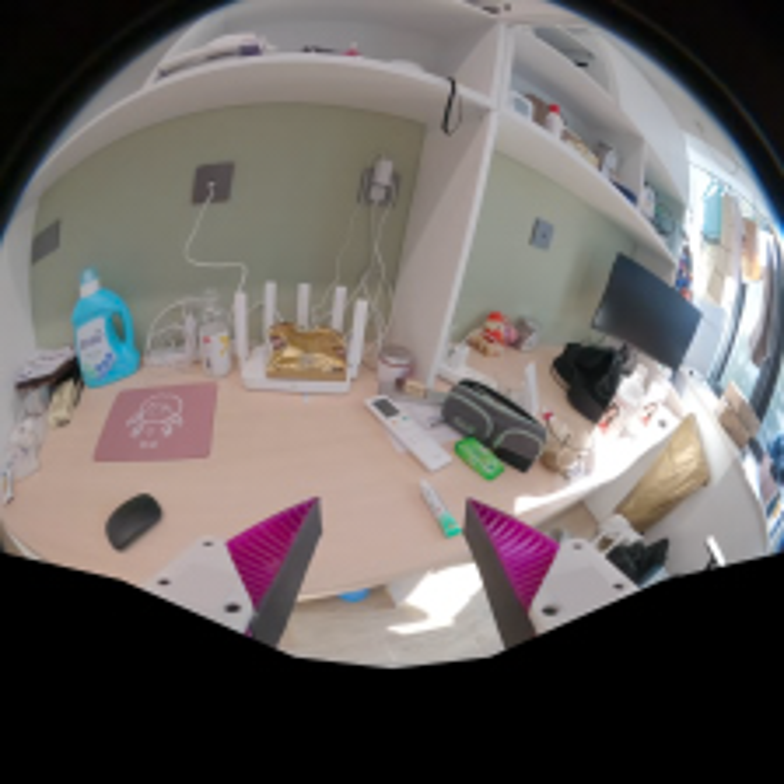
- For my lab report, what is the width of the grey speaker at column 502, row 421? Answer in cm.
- ~8.6 cm
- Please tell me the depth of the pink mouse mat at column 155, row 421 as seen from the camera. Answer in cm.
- ~43.5 cm
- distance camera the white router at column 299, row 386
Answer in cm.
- ~57.5 cm
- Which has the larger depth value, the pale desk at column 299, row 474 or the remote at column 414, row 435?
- The remote
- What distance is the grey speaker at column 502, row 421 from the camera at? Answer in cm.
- ~49.3 cm
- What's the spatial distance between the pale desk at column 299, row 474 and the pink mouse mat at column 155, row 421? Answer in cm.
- ~30.4 cm
